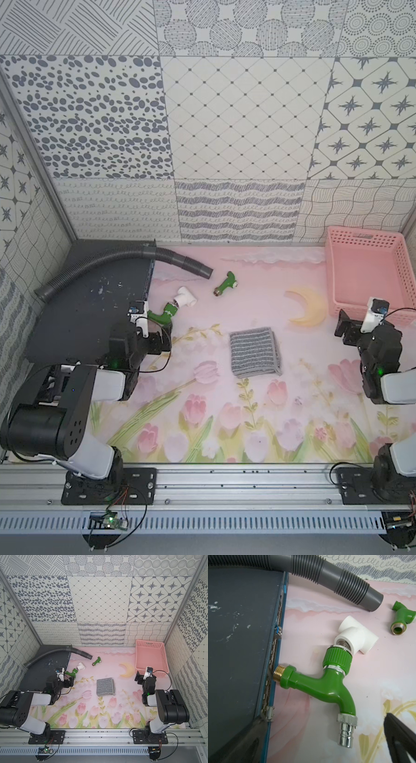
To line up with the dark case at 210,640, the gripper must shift left.
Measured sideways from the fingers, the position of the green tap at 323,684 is 0.3 centimeters left.
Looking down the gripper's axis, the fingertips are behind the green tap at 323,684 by 5.3 centimeters.
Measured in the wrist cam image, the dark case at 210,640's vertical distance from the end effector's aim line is 3.6 centimeters up.
